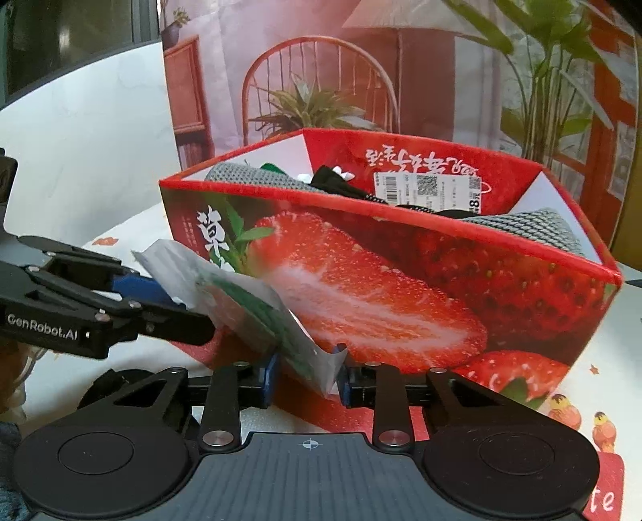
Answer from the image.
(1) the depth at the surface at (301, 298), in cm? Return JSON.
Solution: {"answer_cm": 19.4}
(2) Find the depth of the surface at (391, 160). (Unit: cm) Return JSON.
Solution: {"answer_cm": 33.0}
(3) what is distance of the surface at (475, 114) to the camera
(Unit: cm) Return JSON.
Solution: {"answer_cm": 44.1}
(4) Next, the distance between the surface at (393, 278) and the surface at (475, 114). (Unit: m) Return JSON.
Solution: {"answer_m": 0.508}
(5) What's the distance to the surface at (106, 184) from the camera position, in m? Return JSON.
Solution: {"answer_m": 0.988}
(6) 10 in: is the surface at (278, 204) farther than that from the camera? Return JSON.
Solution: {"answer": false}
